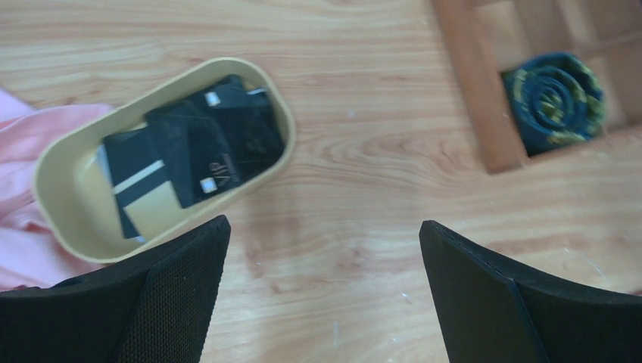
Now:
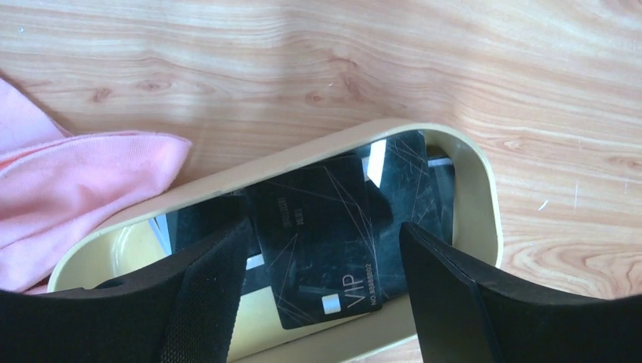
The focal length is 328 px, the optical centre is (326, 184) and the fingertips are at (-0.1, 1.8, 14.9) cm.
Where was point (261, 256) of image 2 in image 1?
[161, 161]
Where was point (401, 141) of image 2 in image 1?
[227, 81]
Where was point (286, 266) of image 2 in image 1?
[175, 164]
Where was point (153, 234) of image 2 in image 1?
[101, 168]
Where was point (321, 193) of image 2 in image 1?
[186, 115]
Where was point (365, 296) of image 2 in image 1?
[229, 176]
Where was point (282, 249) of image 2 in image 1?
[171, 153]
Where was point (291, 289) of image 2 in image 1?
[181, 179]
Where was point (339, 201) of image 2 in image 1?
[198, 118]
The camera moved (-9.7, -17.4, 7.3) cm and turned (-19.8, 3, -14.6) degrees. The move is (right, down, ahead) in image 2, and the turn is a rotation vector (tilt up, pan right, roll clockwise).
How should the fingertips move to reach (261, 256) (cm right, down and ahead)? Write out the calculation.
Same point in image 1: (161, 161)
Lens distortion: small
Corrected for the turn = (161, 161) rotated by (19.8, -3, 14.6) degrees = (147, -14)
Parallax in y = -14 - 256 = -270 px
Pixels from centre = -14 - 184 = -198 px
Depth = (focal length · move down - pixels from centre · move ahead) / parallax = (328 · (-17.4) - (-198) · 7.3) / (-270) = (-5707.2 - (-1445.4)) / (-270) = -4261.8 / (-270) = 15.8 cm
Right of the camera = (x - centre x) · depth / focal length = (261 - 326) · 15.8 / 328 = -3.1 cm
Down from the camera = (y - centre y) · depth / focal length = (256 - 184) · 15.8 / 328 = 3.5 cm
Offset = (right, down, depth) - fingertips = (-3.1, 3.5, 15.8) - (-0.1, 1.8, 14.9) = (-3.0, 1.7, 0.9) cm
Between the fingers? maybe
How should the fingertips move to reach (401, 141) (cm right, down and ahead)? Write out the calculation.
Same point in image 1: (227, 81)
Lens distortion: small
Corrected for the turn = (227, 81) rotated by (19.8, -3, 14.6) degrees = (237, -100)
Parallax in y = -100 - 141 = -241 px
Pixels from centre = -100 - 184 = -284 px
Depth = (focal length · move down - pixels from centre · move ahead) / parallax = (328 · (-17.4) - (-284) · 7.3) / (-241) = (-5707.2 - (-2073.2)) / (-241) = -3634 / (-241) = 15.1 cm
Right of the camera = (x - centre x) · depth / focal length = (401 - 326) · 15.1 / 328 = 3.5 cm
Down from the camera = (y - centre y) · depth / focal length = (141 - 184) · 15.1 / 328 = -2.0 cm
Offset = (right, down, depth) - fingertips = (3.5, -2.0, 15.1) - (-0.1, 1.8, 14.9) = (3.6, -3.8, 0.2) cm
Between the fingers? no
